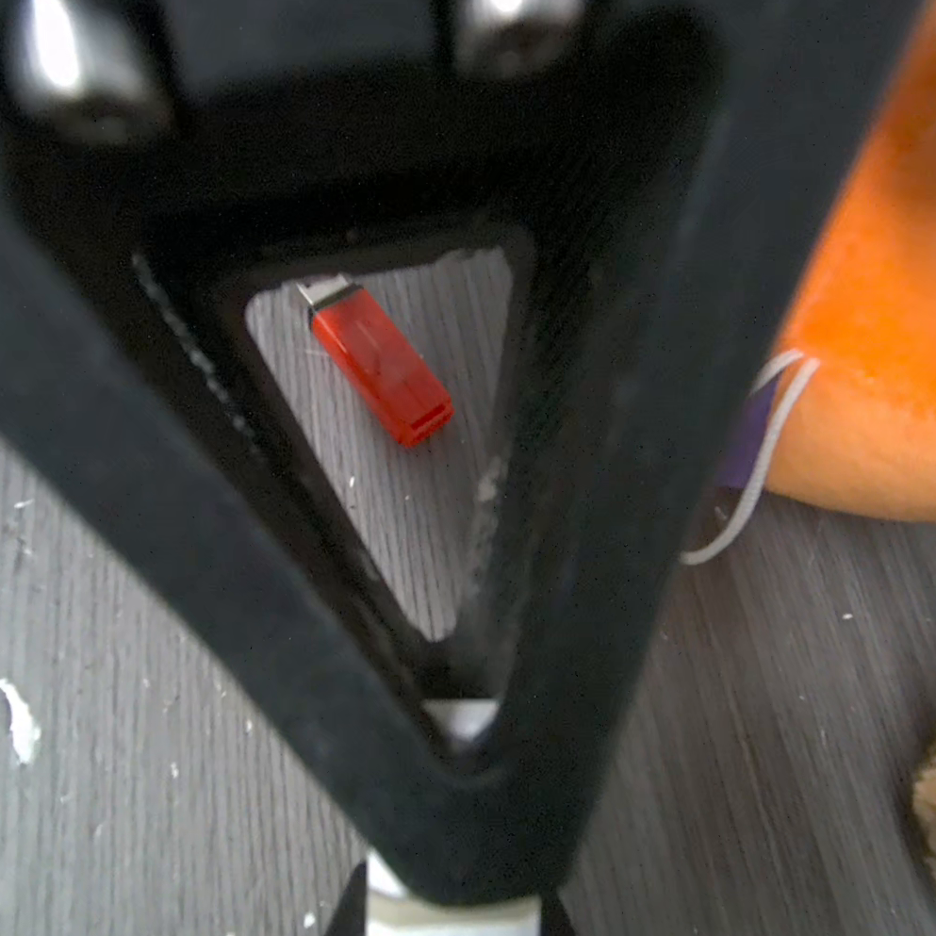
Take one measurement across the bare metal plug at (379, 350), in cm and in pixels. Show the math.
Actual span ≈ 1.8 cm
Endpoints: (346, 376), (403, 333)
Span in pixels = √((403 - 346)² + (376 - 333)²) = 71 px
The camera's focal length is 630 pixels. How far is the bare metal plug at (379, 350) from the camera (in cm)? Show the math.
Distance = focal length × actual span / span in pixels = 630 × 1.8 / 71 = 16.0 cm
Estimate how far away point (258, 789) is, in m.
0.125
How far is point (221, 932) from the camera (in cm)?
11.6
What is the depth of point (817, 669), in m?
0.162
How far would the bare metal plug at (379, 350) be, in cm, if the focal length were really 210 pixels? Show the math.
Distance = focal length × actual span / span in pixels = 210 × 1.8 / 71 = 5.3 cm
